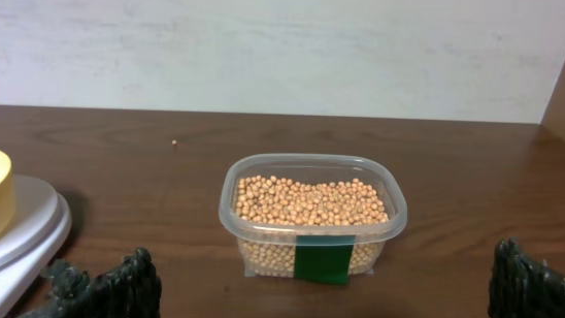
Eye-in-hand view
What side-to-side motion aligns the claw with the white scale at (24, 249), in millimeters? Left by 235 millimeters
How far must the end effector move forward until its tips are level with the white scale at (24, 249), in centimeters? 13.9 centimeters
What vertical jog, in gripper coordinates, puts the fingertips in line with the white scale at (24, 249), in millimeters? Down by 100 millimeters
